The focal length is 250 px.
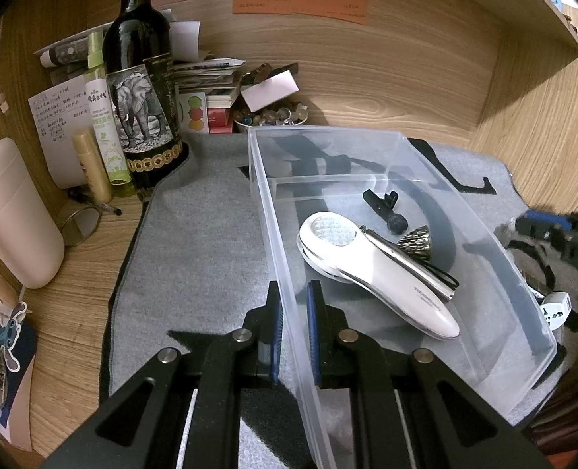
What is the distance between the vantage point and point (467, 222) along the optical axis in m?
0.157

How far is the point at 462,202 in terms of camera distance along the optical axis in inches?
6.30

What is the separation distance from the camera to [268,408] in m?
0.123

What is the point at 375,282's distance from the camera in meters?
0.158

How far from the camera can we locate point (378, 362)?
0.207 feet

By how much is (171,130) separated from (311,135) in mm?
141

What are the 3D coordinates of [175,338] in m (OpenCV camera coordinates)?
(-0.081, 0.074, 0.149)

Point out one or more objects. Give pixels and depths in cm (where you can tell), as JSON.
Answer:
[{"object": "small metal cone", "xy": [416, 240], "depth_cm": 19.1}, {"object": "black clip", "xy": [384, 209], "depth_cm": 23.4}, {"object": "wine bottle", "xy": [141, 89], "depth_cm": 15.8}, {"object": "clear plastic bin", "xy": [467, 224]}]

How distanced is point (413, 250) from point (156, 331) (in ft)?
0.697

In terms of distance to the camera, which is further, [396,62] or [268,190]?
[396,62]

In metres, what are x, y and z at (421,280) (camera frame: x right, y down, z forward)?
(0.098, 0.035, 0.161)

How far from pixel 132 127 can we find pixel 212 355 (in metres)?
0.215

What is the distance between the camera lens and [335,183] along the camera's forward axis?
0.861 ft

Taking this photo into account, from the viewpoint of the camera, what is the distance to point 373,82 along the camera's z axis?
348 millimetres

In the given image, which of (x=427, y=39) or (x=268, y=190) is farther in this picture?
(x=427, y=39)

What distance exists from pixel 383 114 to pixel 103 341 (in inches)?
20.41

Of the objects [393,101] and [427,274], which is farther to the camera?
[393,101]

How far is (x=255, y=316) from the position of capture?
92 mm
